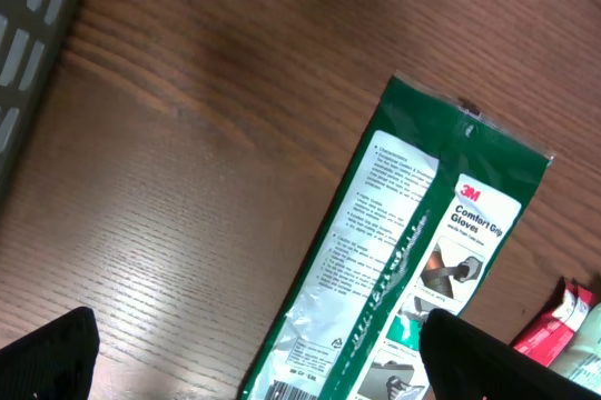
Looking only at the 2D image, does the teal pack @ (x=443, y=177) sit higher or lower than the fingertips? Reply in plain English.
The teal pack @ (x=443, y=177) is higher in the 2D image.
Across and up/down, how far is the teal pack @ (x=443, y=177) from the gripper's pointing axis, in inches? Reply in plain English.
In the tool frame, pointing the fingers straight at the teal pack @ (x=443, y=177) calls for a shift of 5.2 inches to the right and 1.0 inches down.
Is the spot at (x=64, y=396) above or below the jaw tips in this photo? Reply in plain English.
In the photo, the spot at (x=64, y=396) is below the jaw tips.
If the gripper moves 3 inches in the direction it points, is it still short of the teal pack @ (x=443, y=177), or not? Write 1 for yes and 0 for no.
1
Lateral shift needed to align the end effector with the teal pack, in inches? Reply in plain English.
The arm's lateral step to align the jaws with the teal pack is 5.2 inches to the right.
